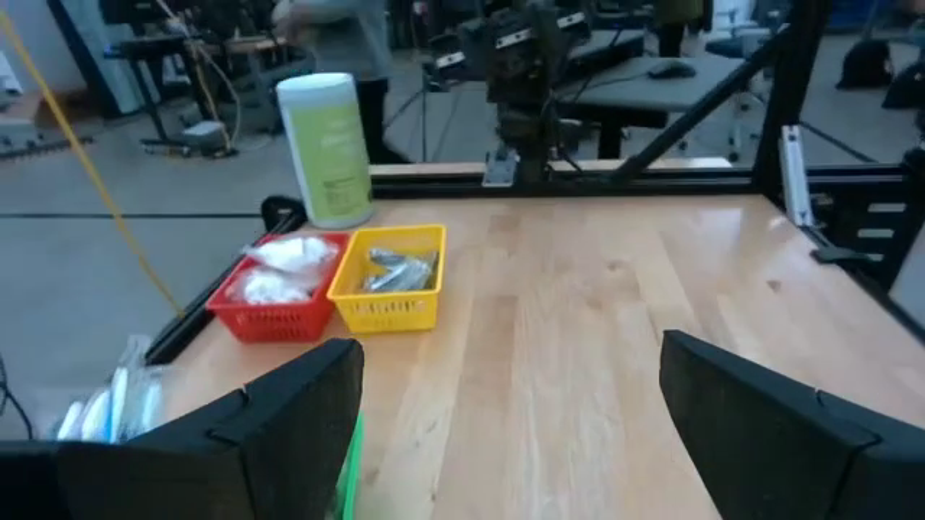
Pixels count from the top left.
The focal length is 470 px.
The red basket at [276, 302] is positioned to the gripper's left.
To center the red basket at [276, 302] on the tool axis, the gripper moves 19.8 cm left and 13.7 cm down.
